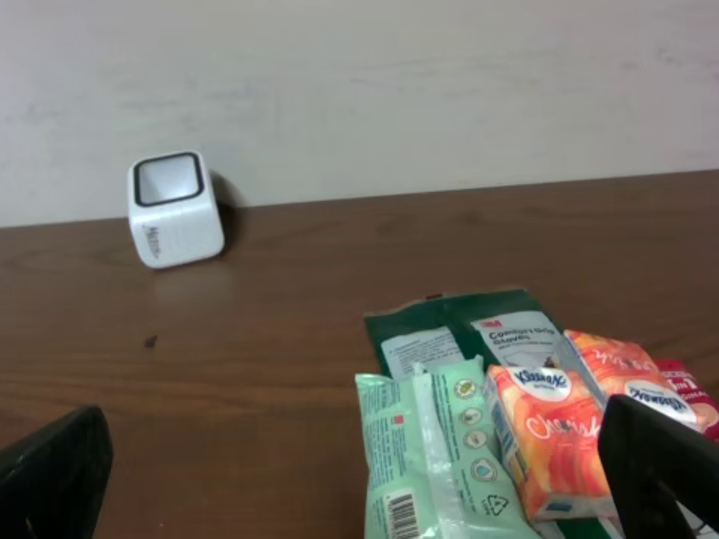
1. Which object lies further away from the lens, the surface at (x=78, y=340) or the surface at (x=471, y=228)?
The surface at (x=471, y=228).
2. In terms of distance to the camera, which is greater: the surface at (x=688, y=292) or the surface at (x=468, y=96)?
The surface at (x=468, y=96), by depth.
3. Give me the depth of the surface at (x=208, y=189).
Somewhere near 503 mm.
